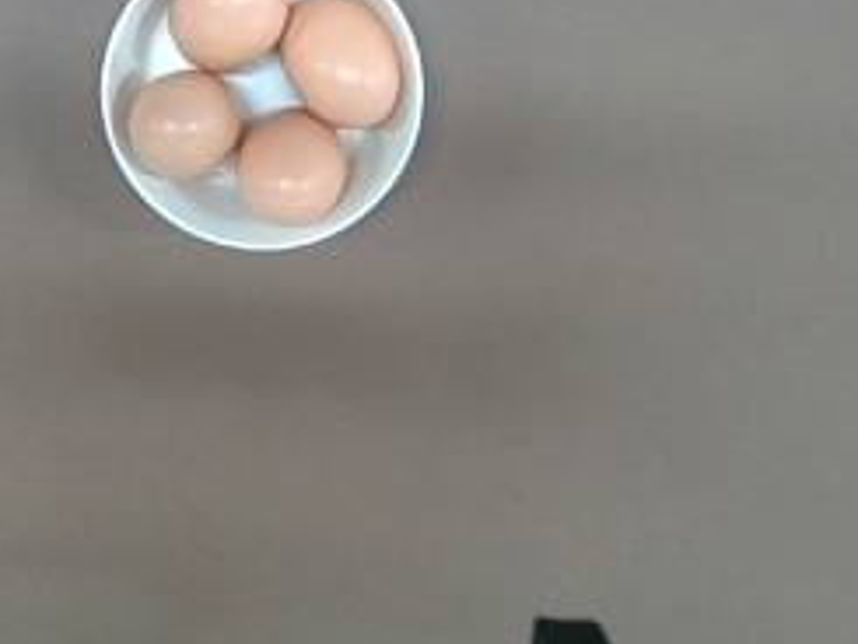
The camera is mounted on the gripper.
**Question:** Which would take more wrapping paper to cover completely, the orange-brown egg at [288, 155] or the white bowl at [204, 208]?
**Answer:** the white bowl

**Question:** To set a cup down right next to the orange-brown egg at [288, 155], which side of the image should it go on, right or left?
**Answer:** left

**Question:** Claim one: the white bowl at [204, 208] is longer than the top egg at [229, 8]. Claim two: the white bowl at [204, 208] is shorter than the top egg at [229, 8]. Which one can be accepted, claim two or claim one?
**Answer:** claim one

